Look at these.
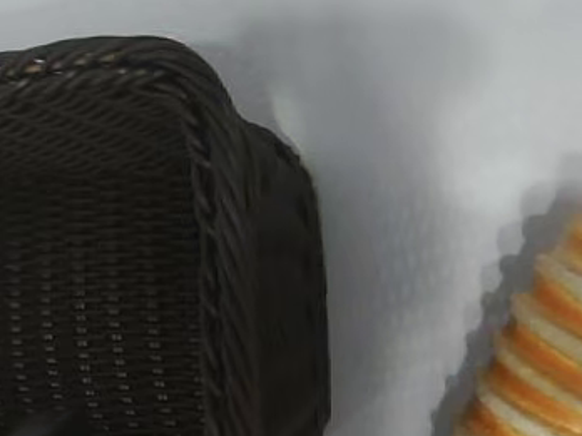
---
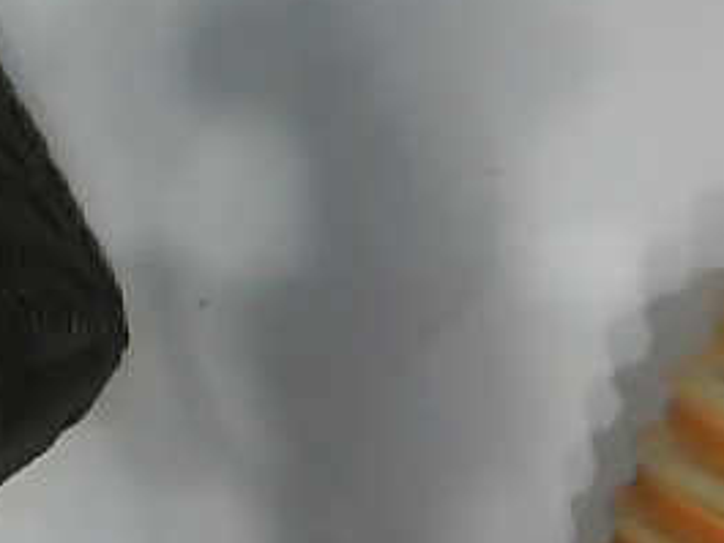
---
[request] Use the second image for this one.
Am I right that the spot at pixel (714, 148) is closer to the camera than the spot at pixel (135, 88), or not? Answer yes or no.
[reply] yes
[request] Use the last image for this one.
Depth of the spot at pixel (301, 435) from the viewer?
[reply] around 34.5 cm
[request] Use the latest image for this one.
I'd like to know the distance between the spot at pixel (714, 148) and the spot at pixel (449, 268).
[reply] around 6.7 cm
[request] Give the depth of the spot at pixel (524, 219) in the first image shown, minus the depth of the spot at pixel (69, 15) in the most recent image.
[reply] -9.0 cm
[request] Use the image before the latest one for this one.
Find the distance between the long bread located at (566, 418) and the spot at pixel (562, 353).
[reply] around 1.8 cm
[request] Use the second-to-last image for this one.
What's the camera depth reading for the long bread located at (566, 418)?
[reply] around 23.1 cm
